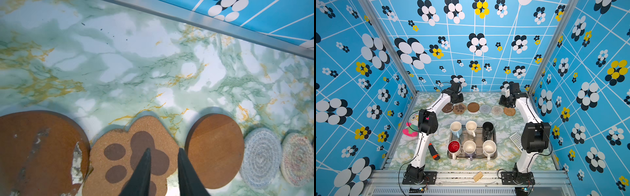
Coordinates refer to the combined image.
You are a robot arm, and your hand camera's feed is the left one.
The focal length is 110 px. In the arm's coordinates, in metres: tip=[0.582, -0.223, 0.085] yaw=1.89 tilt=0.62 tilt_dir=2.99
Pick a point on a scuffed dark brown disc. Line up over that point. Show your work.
Scuffed dark brown disc: at (38, 152)
Spot straight below the gripper: (148, 133)
Gap right in the image ≈ -0.118 m
Gap up in the image ≈ -0.009 m
Image right, in the arm's axes = (cos(yaw), sin(yaw)) = (cos(1.89), sin(1.89)) = (-0.314, 0.949)
Image up, in the arm's axes = (-sin(yaw), cos(yaw)) = (-0.949, -0.314)
Move = gap right × image right + gap up × image up = -0.118 × (-0.314, 0.949) + (-0.009) × (-0.949, -0.314) = (0.046, -0.109) m
Goal = tip + move = (0.582, -0.223) + (0.046, -0.109) = (0.628, -0.332) m
Distance to move = √(0.046² + (-0.109)²) = 0.118 m
Lined up before the move (within 0.02 m)? 0.118 ≥ 0.02, so no
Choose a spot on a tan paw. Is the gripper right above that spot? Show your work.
Tan paw: at (119, 140)
Spot straight below the gripper: (148, 133)
Gap right in the image ≈ -0.038 m
Gap up in the image ≈ -0.005 m
Image right, in the arm's axes = (cos(yaw), sin(yaw)) = (cos(1.89), sin(1.89)) = (-0.314, 0.949)
Image up, in the arm's axes = (-sin(yaw), cos(yaw)) = (-0.949, -0.314)
Move = gap right × image right + gap up × image up = -0.038 × (-0.314, 0.949) + (-0.005) × (-0.949, -0.314) = (0.017, -0.034) m
Goal = tip + move = (0.582, -0.223) + (0.017, -0.034) = (0.599, -0.257) m
Distance to move = √(0.017² + (-0.034)²) = 0.038 m
Lined up (within 0.02 m)? 0.038 ≥ 0.02, so no
